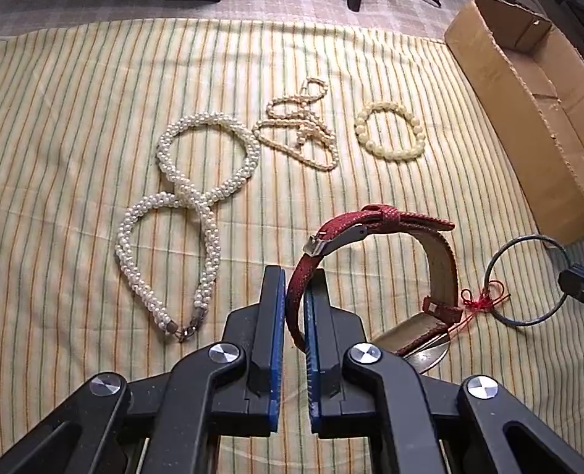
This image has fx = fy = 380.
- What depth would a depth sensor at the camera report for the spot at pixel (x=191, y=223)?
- Approx. 22.7 cm
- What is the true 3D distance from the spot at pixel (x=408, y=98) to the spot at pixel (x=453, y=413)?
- Approx. 29.0 cm
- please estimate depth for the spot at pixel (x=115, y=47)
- Approx. 25.3 cm
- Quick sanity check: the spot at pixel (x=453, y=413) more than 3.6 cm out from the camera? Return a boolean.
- True
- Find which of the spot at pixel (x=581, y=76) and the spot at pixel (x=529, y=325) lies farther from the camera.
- The spot at pixel (x=581, y=76)
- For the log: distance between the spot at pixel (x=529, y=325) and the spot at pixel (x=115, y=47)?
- Approx. 39.6 cm
